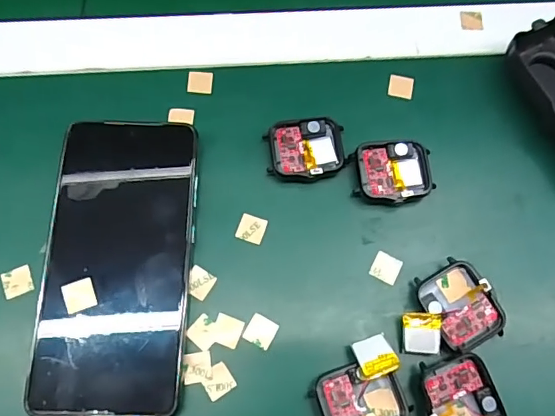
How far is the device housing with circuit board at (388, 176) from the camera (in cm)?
29.9
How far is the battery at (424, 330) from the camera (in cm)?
26.7
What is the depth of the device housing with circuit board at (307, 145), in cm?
30.1
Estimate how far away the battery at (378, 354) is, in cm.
25.9
